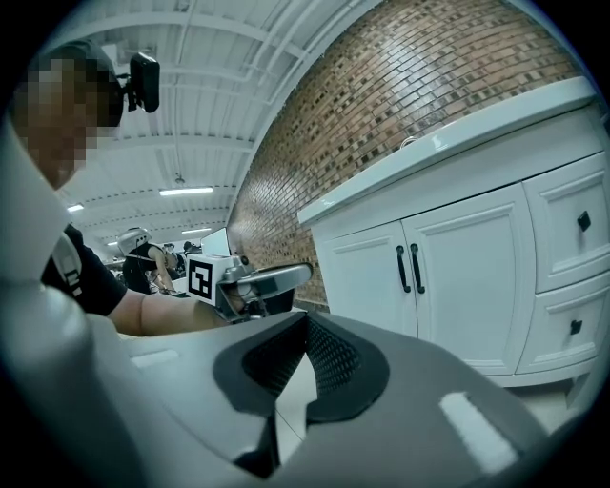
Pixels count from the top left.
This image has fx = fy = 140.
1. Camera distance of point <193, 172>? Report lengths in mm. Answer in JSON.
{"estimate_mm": 2371}
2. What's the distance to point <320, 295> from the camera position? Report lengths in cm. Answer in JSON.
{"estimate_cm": 142.5}
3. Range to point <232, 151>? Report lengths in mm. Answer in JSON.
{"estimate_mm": 2212}
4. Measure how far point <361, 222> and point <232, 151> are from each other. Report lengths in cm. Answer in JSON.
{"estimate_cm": 286.2}
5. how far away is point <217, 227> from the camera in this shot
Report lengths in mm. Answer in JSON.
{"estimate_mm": 4143}
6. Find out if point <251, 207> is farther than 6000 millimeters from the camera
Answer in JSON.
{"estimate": false}
